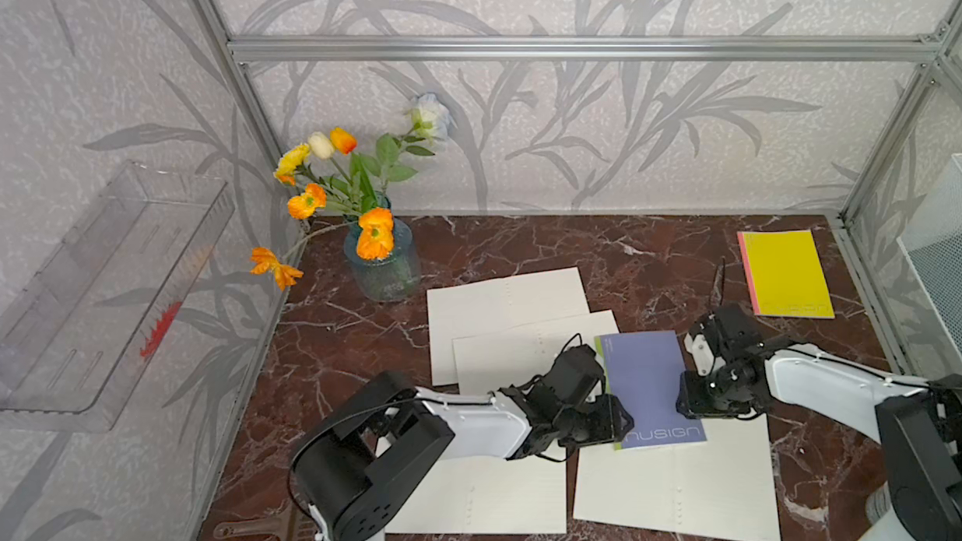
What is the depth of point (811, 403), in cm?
62.0
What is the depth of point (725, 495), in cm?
85.8
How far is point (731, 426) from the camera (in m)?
0.92
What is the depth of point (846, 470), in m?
0.89
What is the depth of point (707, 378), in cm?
85.1
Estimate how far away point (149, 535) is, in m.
0.81
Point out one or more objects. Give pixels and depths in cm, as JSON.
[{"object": "yellow notebook pink spine", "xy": [787, 276], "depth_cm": 111.9}, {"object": "glass vase with flowers", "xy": [337, 184], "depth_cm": 95.9}]
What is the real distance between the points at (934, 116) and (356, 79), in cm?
103.2
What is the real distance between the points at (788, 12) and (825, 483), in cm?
75.3
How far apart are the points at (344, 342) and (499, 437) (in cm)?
51.8
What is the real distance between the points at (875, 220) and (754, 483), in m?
0.65
